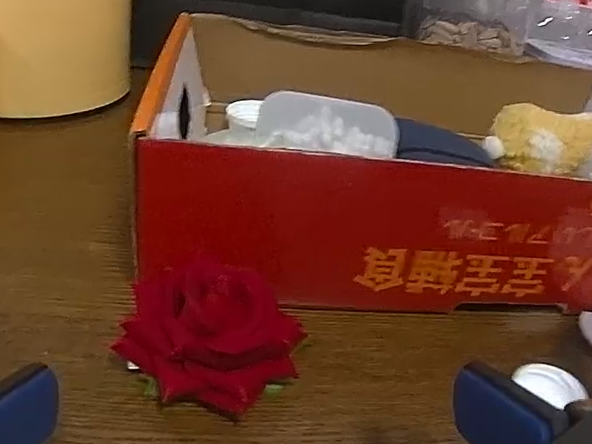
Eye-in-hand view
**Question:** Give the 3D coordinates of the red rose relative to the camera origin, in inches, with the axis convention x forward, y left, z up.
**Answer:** (7.6, 0.6, -1.4)

